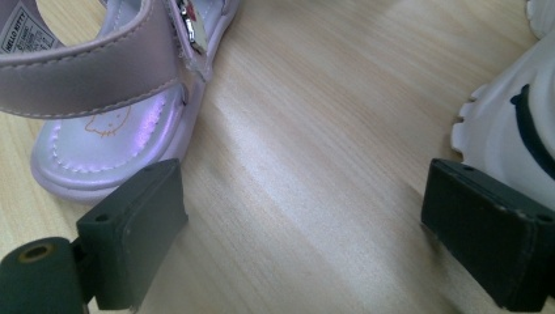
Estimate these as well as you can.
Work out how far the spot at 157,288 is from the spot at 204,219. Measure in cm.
It comes to 2.5 cm.
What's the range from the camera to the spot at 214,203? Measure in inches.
It's 4.0 in away.
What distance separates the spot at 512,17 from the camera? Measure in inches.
Approximately 5.9 in.
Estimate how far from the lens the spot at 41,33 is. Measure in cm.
It's about 10.8 cm away.
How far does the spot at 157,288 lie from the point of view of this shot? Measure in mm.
Its depth is about 87 mm.
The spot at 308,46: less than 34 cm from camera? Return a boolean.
True
